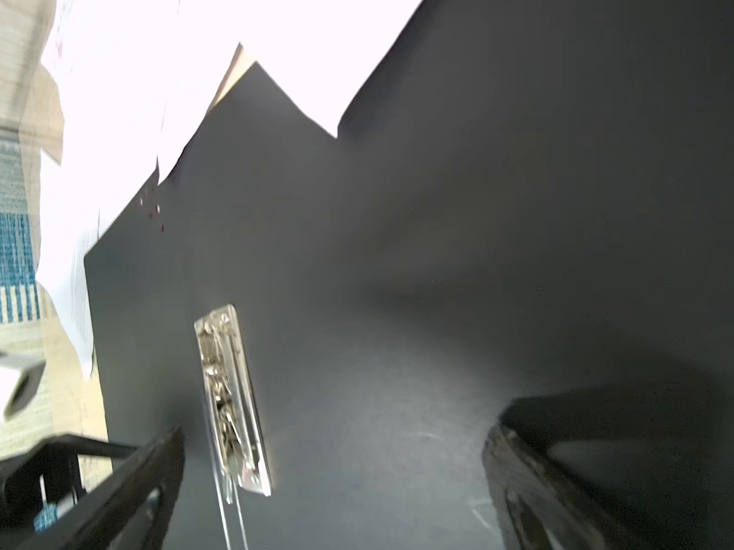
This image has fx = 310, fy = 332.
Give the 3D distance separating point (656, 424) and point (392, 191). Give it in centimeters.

~9.3 cm

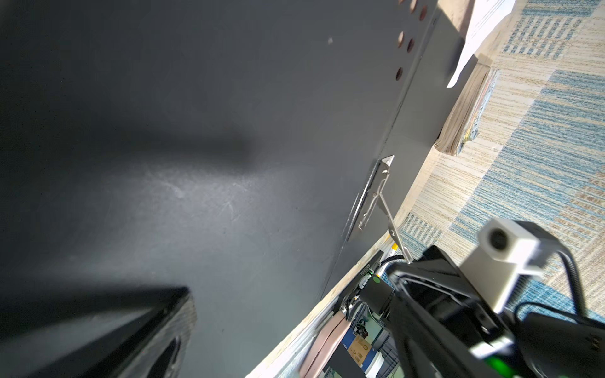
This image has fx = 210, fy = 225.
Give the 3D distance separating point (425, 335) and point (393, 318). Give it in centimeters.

~2.4 cm

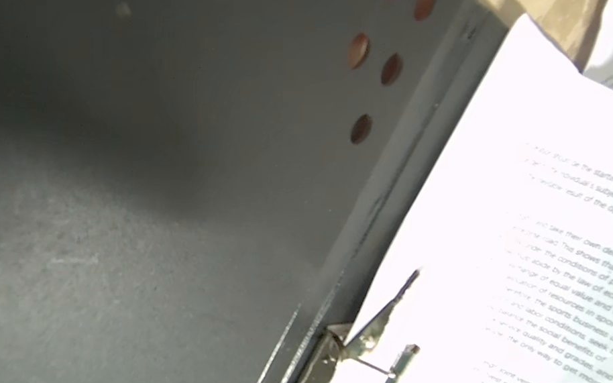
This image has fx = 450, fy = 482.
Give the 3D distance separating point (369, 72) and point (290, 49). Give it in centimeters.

~2.9 cm

